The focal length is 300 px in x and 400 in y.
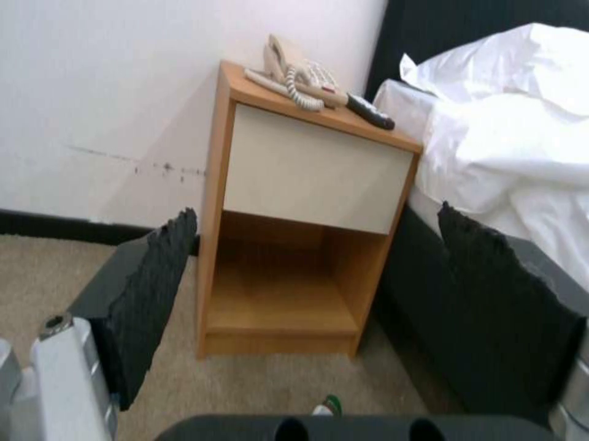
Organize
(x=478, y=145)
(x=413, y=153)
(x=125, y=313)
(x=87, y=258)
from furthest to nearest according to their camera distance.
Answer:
(x=87, y=258) > (x=413, y=153) > (x=478, y=145) > (x=125, y=313)

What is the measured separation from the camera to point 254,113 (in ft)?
1.599

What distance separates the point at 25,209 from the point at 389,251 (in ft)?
3.026

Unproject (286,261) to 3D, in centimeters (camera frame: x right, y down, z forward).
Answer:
(-2.3, 9.2, 89.5)

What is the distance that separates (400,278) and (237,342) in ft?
1.282

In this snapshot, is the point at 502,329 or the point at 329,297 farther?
the point at 329,297

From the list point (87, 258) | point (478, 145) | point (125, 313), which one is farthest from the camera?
point (87, 258)

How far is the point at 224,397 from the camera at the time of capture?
61.5 centimetres

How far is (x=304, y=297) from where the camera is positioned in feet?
2.623

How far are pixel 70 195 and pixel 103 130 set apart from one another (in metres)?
0.167

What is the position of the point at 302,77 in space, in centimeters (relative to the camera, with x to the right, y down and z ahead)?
(1.4, -20.4, 56.2)

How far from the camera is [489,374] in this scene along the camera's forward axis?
0.479m

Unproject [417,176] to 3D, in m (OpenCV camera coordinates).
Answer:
(0.251, -0.069, 0.606)

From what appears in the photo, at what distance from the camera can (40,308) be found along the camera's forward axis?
63.0cm

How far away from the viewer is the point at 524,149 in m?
0.407

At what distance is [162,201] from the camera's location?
0.845 meters

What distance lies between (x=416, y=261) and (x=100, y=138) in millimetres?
785

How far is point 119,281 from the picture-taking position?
78mm

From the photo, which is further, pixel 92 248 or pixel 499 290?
pixel 92 248

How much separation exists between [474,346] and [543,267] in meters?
0.504

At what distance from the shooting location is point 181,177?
83.4 cm

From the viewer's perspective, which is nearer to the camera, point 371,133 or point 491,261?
point 491,261

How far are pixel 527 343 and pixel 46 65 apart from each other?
895 mm
